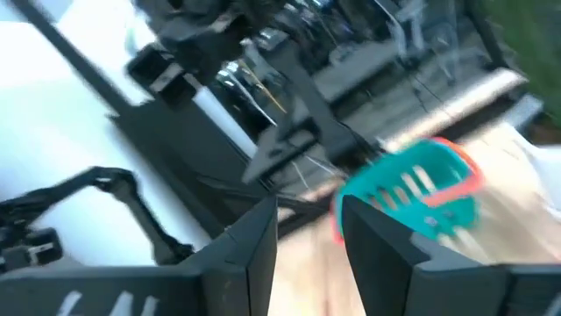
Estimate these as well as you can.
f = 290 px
From the look of it, the spot at (x=226, y=239) is 0.069 m from the camera.
The spot at (x=319, y=286) sits 0.544 m from the camera.
Looking through the camera, the spot at (x=346, y=146) is about 0.629 m away.
Subtracting the depth of the spot at (x=486, y=197) from that of the spot at (x=14, y=188) gives 2.457 m.
From the look of it, the spot at (x=488, y=69) is 2.499 m from the camera.
